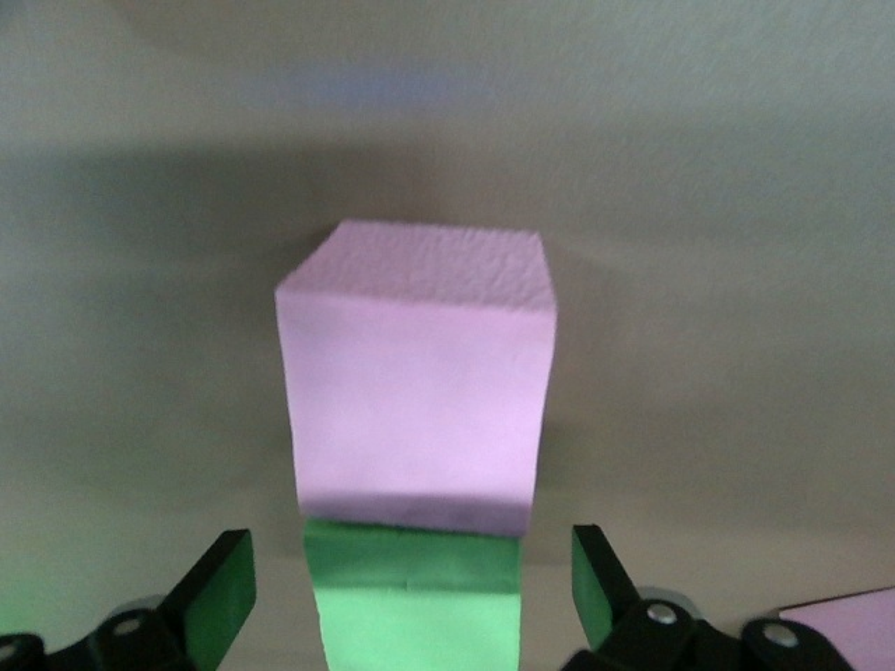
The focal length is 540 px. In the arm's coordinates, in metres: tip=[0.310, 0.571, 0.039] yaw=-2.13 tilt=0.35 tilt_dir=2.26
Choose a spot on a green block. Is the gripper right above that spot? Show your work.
Green block: pixel (414, 603)
Where the gripper would land: (415, 534)
Offset right in the image ≈ 0.004 m
Offset up in the image ≈ -0.004 m
Image right, in the arm's axes = (cos(yaw), sin(yaw)) = (cos(-2.13), sin(-2.13)) = (-0.531, -0.848)
Image up, in the arm's axes = (-sin(yaw), cos(yaw)) = (0.848, -0.531)
Move = offset right * image right + offset up * image up = 0.004 * (-0.531, -0.848) + (-0.004) * (0.848, -0.531) = (-0.006, -0.001) m
Target = tip + move = (0.310, 0.571) + (-0.006, -0.001) = (0.304, 0.570) m
Length of the move = sqrt((-0.006)^2 + (-0.001)^2) = 0.006 m
Lined up (within 0.02 m)? 0.006 < 0.02, so yes
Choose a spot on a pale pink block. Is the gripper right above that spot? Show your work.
Pale pink block: pixel (414, 378)
Where the gripper would land: (415, 534)
Offset right in the image ≈ 0.004 m
Offset up in the image ≈ 0.063 m
Image right, in the arm's axes = (cos(yaw), sin(yaw)) = (cos(-2.13), sin(-2.13)) = (-0.531, -0.848)
Image up, in the arm's axes = (-sin(yaw), cos(yaw)) = (0.848, -0.531)
Move = offset right * image right + offset up * image up = 0.004 * (-0.531, -0.848) + 0.063 * (0.848, -0.531) = (0.051, -0.037) m
Target = tip + move = (0.310, 0.571) + (0.051, -0.037) = (0.361, 0.534) m
Length of the move = sqrt(0.051^2 + (-0.037)^2) = 0.063 m
Lined up (within 0.02 m)? 0.063 >= 0.02, so no
